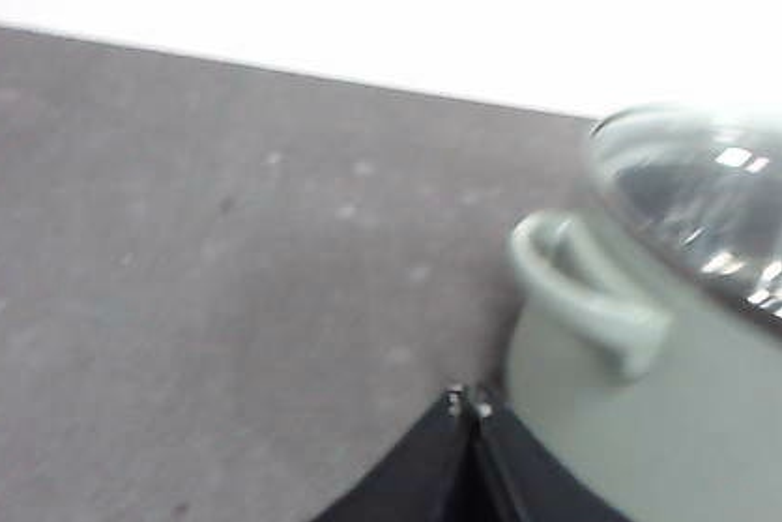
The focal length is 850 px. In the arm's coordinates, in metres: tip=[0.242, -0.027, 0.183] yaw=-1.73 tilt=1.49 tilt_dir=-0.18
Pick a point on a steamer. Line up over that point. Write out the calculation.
Steamer: pixel (736, 427)
Where the gripper would land: below the image
Gap right in the image ≈ 0.103 m
Gap up in the image ≈ 0.111 m
Image right, in the arm's axes = (cos(yaw), sin(yaw)) = (cos(-1.73), sin(-1.73)) = (-0.159, -0.987)
Image up, in the arm's axes = (-sin(yaw), cos(yaw)) = (0.987, -0.159)
Move = gap right × image right + gap up × image up = 0.103 × (-0.159, -0.987) + 0.111 × (0.987, -0.159) = (0.093, -0.119) m
New position = tip + move = (0.242, -0.027) + (0.093, -0.119) = (0.335, -0.146) m
Distance to move = √(0.093² + (-0.119)²) = 0.151 m
Lined up to begin with (within 0.02 m)? 0.151 ≥ 0.02, so no
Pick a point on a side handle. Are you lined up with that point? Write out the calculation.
Side handle: pixel (590, 290)
Where the gripper would land: below the image
Gap right in the image ≈ 0.058 m
Gap up in the image ≈ 0.160 m
Image right, in the arm's axes = (cos(yaw), sin(yaw)) = (cos(-1.73), sin(-1.73)) = (-0.159, -0.987)
Image up, in the arm's axes = (-sin(yaw), cos(yaw)) = (0.987, -0.159)
Move = gap right × image right + gap up × image up = 0.058 × (-0.159, -0.987) + 0.160 × (0.987, -0.159) = (0.149, -0.083) m
New position = tip + move = (0.242, -0.027) + (0.149, -0.083) = (0.391, -0.110) m
Distance to move = √(0.149² + (-0.083)²) = 0.171 m
Lined up (within 0.02 m)? 0.171 ≥ 0.02, so no
